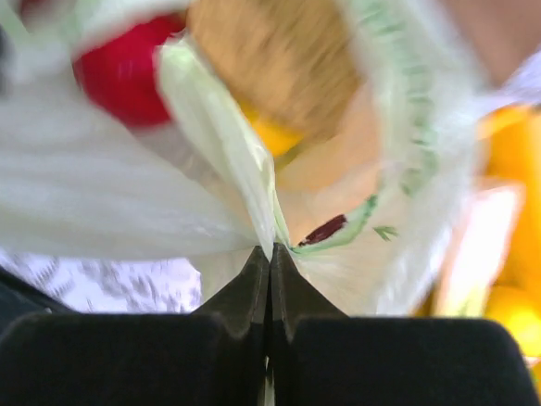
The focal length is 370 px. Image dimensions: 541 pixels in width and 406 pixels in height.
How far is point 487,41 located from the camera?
294 millimetres

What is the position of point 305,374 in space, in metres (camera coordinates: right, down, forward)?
(0.003, 0.015, 0.031)

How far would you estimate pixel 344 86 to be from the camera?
21.5 cm

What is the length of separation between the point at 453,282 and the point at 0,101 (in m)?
0.38

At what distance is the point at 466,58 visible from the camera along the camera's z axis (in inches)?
11.73

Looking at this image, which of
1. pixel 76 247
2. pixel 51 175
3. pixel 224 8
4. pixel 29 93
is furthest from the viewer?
pixel 76 247

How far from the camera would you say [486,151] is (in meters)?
0.31

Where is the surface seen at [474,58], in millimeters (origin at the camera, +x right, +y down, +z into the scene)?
(170, -120, 299)

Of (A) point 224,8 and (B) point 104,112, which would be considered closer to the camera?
(A) point 224,8

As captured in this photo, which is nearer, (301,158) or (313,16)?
(313,16)

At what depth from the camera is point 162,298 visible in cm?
32.9

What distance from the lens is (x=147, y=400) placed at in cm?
3.0

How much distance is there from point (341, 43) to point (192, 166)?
13.7cm

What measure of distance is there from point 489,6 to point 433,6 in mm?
50

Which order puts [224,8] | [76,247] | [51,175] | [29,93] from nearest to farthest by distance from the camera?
[224,8] < [29,93] < [51,175] < [76,247]

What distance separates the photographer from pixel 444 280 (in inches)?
12.63

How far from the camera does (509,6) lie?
28.7cm

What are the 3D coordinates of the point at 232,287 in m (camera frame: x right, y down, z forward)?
(-0.010, 0.022, 0.096)

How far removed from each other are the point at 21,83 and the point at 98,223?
0.356ft

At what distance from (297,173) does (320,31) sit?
3.82 inches

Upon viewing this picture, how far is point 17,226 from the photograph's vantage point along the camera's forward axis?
10.97 inches

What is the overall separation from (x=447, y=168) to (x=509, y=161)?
0.11 metres
